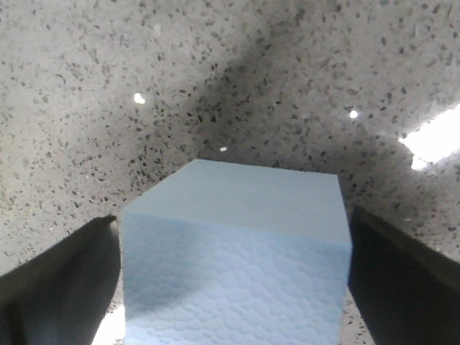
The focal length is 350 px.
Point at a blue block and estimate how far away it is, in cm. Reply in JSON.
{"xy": [237, 249], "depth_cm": 8.9}
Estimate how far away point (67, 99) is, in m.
0.162
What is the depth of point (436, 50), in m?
0.123
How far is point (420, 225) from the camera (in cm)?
13.5
